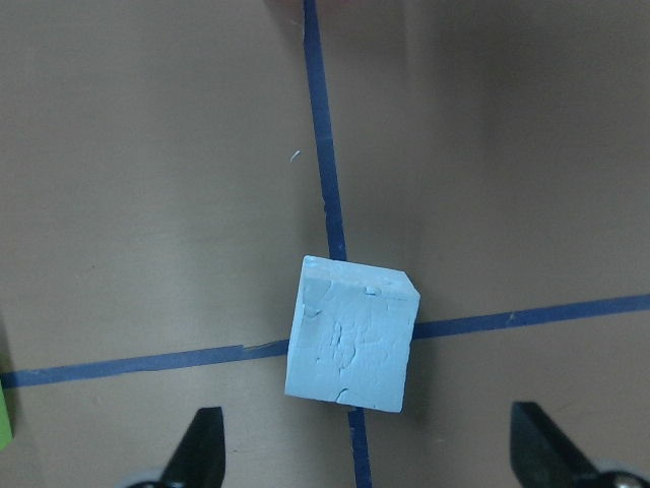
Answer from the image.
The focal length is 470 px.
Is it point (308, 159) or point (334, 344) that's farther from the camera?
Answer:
Point (308, 159).
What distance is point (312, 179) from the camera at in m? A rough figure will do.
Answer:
0.27 m.
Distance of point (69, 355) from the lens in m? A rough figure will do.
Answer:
0.29 m.
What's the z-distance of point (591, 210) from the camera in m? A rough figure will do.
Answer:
0.28 m.
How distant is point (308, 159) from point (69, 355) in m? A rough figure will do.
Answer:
0.19 m.
